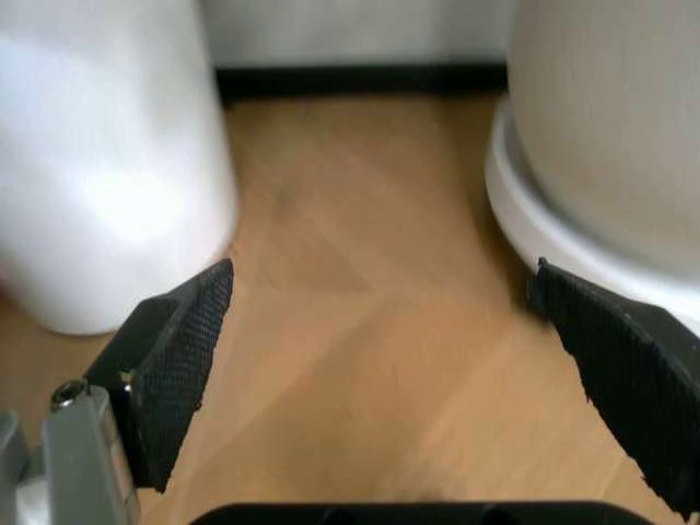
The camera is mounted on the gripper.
What's the camera depth reading for the spot at pixel column 140, row 167?
a. 40.8 cm b. 64.7 cm c. 25.7 cm
a
In this picture, how far from the camera is the spot at pixel column 135, row 156?
a. 39.7 cm b. 26.5 cm
a
From where this photo was taken, how far away is the spot at pixel column 57, row 80?
a. 15.2 cm b. 32.2 cm c. 68.3 cm d. 7.2 cm
b
Now determine: the spot at pixel column 698, row 203 or the spot at pixel column 232, row 73, which is farther from the camera?
a. the spot at pixel column 232, row 73 b. the spot at pixel column 698, row 203
a
In the actual world, the spot at pixel column 135, row 156 is how far from the spot at pixel column 140, row 167?
1.3 cm.
Would you say the spot at pixel column 242, row 159 sits under 100 cm away from the camera?
a. Yes b. No
a
